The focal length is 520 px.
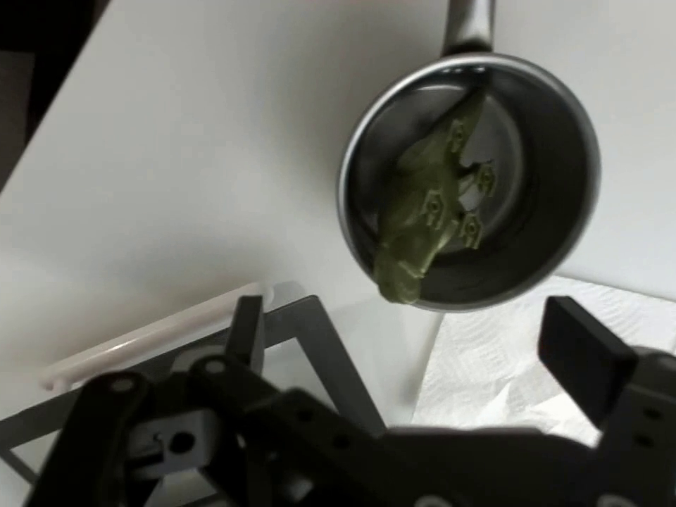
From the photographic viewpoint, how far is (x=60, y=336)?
0.415 m

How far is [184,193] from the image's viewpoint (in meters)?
0.381

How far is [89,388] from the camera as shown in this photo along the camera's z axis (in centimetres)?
10.4

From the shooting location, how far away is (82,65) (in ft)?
1.147

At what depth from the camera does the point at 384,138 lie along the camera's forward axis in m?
0.368

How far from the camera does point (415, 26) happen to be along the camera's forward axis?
35.5cm

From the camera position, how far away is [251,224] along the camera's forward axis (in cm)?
39.1

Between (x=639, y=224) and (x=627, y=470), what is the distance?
1.243 ft

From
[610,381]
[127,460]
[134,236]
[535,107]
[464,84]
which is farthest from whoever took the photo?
[134,236]

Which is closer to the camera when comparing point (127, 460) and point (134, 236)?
point (127, 460)

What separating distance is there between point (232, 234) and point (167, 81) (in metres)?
0.119

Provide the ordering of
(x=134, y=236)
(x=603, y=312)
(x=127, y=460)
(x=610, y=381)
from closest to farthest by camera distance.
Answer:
1. (x=127, y=460)
2. (x=610, y=381)
3. (x=134, y=236)
4. (x=603, y=312)

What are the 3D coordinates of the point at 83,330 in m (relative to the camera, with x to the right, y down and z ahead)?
(-0.210, 0.064, 0.414)

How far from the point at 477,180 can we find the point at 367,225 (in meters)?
0.083

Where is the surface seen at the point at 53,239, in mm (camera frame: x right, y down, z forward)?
(-221, -11, 389)

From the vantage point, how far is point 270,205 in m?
0.387

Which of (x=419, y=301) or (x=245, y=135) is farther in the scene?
(x=245, y=135)

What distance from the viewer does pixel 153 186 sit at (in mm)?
379

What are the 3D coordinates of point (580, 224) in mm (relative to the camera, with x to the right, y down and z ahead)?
(144, -17, 318)

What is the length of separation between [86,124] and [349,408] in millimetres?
287

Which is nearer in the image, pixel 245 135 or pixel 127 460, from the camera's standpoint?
pixel 127 460

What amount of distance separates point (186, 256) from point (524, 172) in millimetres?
258

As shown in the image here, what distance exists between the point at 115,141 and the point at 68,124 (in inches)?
1.35
